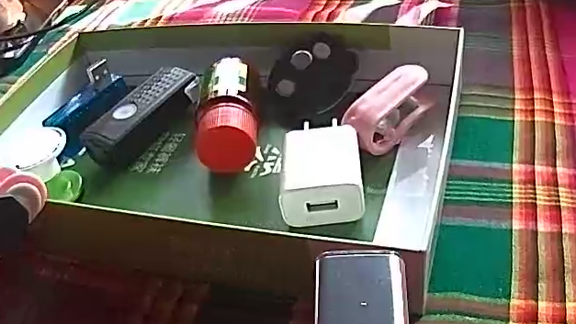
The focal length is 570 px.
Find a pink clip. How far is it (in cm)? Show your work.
Position in the image: (390, 108)
Edge pixels: (374, 85), (410, 128)
Size in pixels = √((410 − 374)² + (128 − 85)²) = 56 px
Real size ≈ 2.6 cm
Distance = focal length × real size / size in pixels = 570 × 2.6 / 56 = 26.5 cm
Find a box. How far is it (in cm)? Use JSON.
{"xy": [155, 237], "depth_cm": 19.9}
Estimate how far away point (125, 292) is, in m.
0.215
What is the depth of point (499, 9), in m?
0.366
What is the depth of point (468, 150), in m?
0.260
